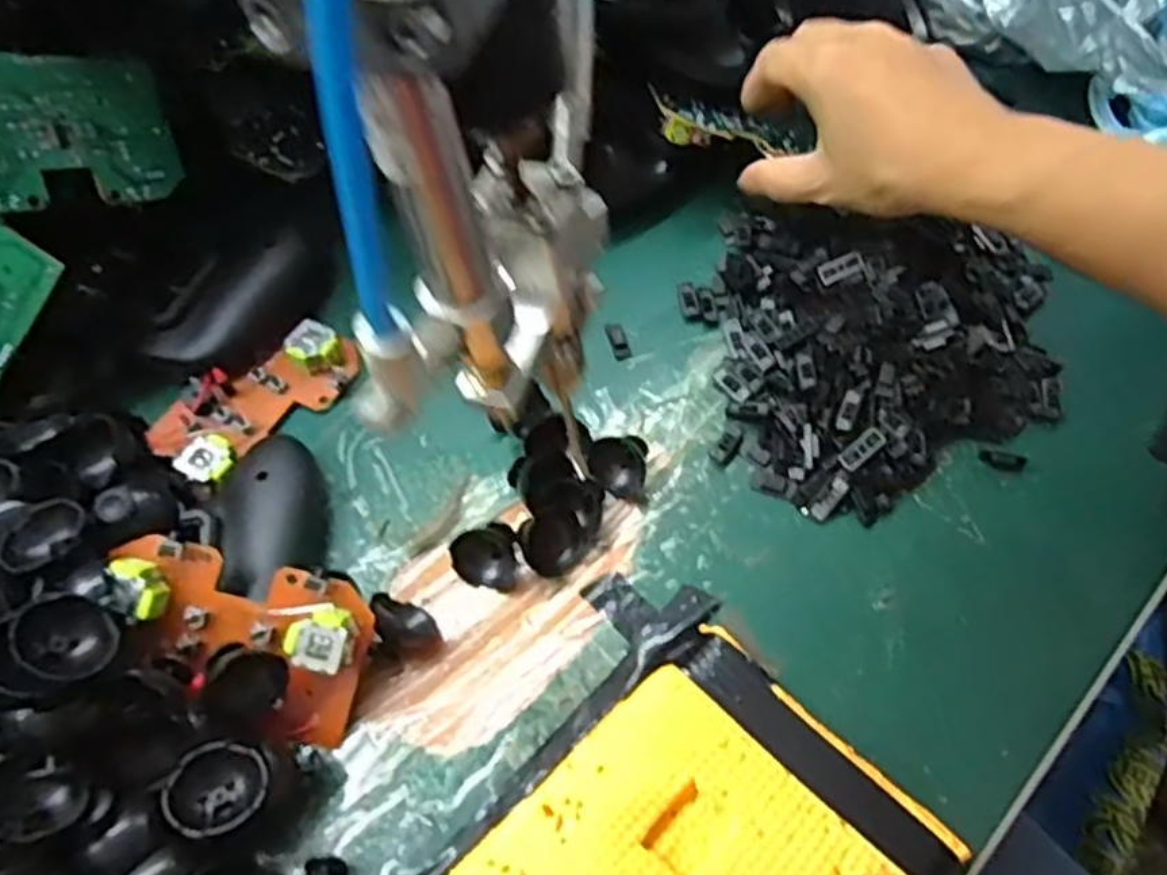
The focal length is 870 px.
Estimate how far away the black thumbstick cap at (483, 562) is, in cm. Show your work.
Endpoints: (449, 556), (516, 556)
Real size ~ 2.6 cm
Apparent size = 516 - 449 = 67 px
Distance = focal length * real size / apparent size = 870 * 2.6 / 67 = 33.8 cm
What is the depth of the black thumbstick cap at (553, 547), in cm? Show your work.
Endpoints: (526, 563), (579, 520)
Real size ~ 2.7 cm
Apparent size = sqrt((579 - 526)**2 + (563 - 520)**2) = 68 px
Distance = focal length * real size / apparent size = 870 * 2.7 / 68 = 34.5 cm
